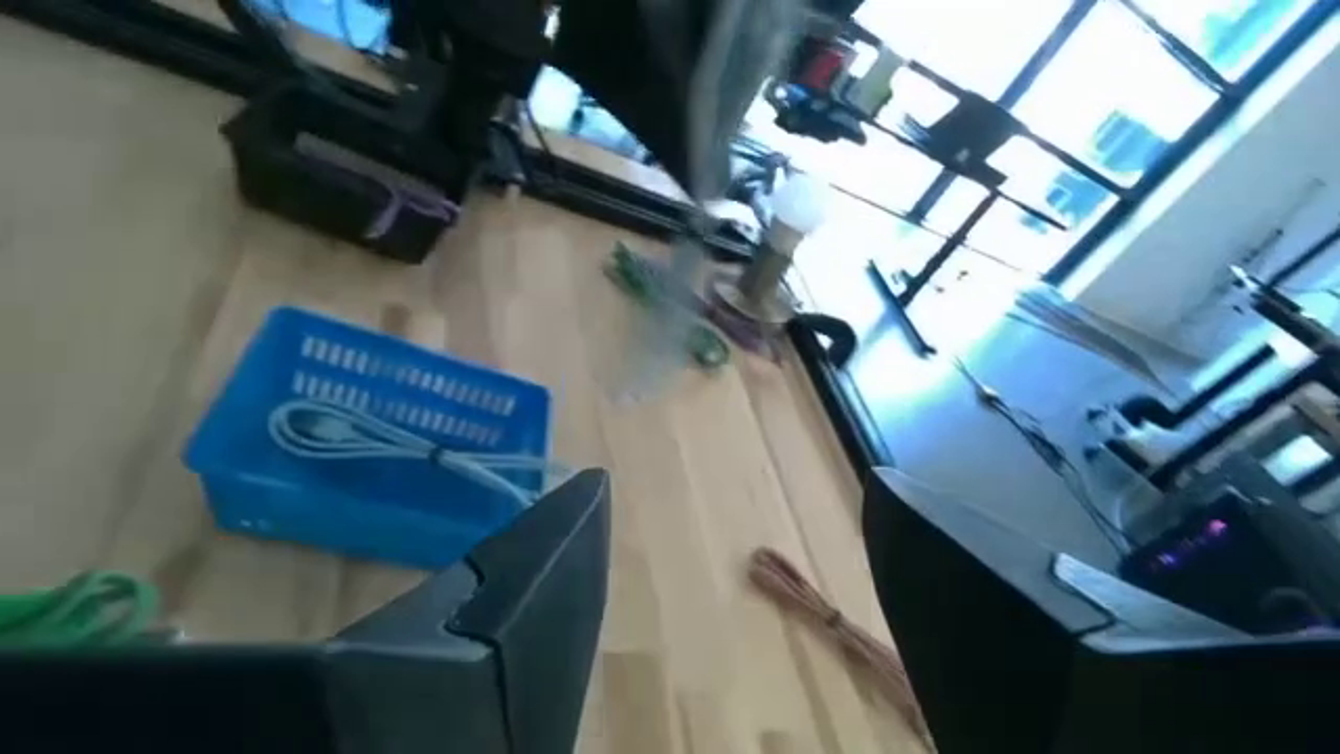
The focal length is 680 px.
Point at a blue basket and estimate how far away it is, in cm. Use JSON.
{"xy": [254, 486], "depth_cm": 29.2}
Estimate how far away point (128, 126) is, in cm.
48.1
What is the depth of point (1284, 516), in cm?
233.2
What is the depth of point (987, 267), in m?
4.595
